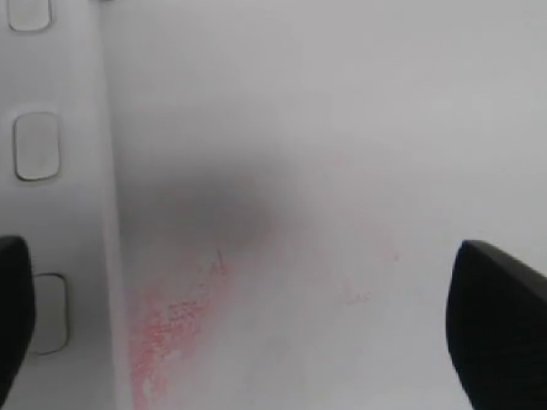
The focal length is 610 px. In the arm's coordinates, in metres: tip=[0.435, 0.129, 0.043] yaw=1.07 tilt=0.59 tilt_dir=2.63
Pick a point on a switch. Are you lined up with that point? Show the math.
Switch: pixel (36, 131)
Going straight down, the gripper lands at: (234, 304)
Error right in the image: about -0.053 m
Error up in the image: about 0.044 m
Image right, in the arm's axes = (cos(yaw), sin(yaw)) = (cos(1.07), sin(1.07)) = (0.480, 0.877)
Image up, in the arm's axes = (-sin(yaw), cos(yaw)) = (-0.877, 0.480)
Move = error right * image right + error up * image up = -0.053 * (0.480, 0.877) + 0.044 * (-0.877, 0.480) = (-0.064, -0.025) m
Target = tip + move = (0.435, 0.129) + (-0.064, -0.025) = (0.371, 0.104) m
Length of the move = sqrt((-0.064)^2 + (-0.025)^2) = 0.069 m
Lined up (within 0.02 m)? 0.069 >= 0.02, so no
